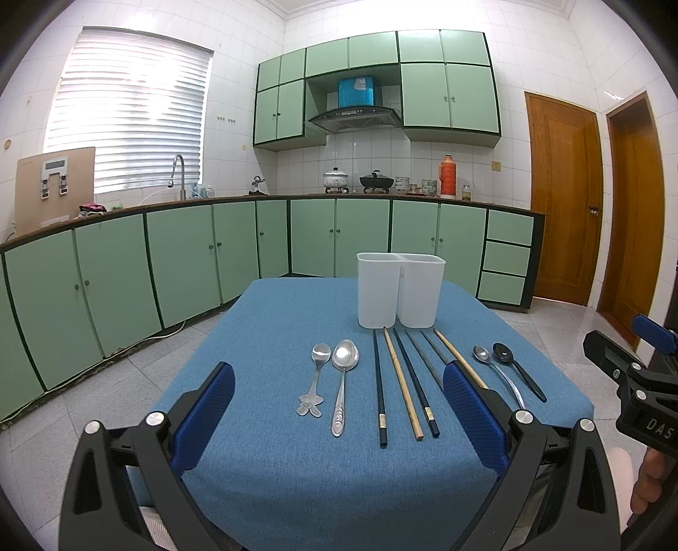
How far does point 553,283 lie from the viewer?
6.187 feet

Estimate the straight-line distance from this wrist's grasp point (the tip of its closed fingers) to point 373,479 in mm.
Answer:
142

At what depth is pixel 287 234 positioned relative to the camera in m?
2.313

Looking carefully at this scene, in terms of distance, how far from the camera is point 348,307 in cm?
53.0

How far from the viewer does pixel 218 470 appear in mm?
174

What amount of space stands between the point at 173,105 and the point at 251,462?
2.348 m

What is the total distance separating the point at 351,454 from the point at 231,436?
0.395 feet

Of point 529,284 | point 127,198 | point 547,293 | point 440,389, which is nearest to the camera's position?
point 440,389

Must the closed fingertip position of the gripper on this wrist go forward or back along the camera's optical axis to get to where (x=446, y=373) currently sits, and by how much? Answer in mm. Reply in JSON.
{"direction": "back", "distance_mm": 23}

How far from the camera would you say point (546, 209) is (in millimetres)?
1731

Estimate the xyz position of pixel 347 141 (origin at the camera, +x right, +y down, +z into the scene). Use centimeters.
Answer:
(8.9, -149.0, 232.9)

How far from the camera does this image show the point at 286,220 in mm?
2260

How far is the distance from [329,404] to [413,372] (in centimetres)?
11.9

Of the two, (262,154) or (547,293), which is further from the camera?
(262,154)

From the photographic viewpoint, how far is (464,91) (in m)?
1.382

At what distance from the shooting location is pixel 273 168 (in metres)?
2.662

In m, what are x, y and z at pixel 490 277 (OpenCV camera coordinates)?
(1.127, -0.082, 1.694)

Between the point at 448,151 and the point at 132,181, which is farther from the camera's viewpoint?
the point at 448,151

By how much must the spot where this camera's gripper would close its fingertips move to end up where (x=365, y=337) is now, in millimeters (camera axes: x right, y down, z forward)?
(45, 44, 289)

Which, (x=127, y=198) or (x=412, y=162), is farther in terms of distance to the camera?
(x=412, y=162)

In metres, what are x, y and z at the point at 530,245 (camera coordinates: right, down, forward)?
(1.389, -0.312, 1.485)

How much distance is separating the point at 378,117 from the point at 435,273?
6.597ft

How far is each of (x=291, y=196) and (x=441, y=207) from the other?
1289 mm

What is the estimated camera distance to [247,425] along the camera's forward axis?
23.3cm

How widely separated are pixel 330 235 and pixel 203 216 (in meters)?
1.065

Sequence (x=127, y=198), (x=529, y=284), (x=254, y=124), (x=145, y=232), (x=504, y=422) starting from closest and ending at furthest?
(x=504, y=422), (x=145, y=232), (x=127, y=198), (x=529, y=284), (x=254, y=124)

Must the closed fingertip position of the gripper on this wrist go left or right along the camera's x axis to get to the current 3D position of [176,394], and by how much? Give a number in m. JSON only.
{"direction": "left", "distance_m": 0.202}
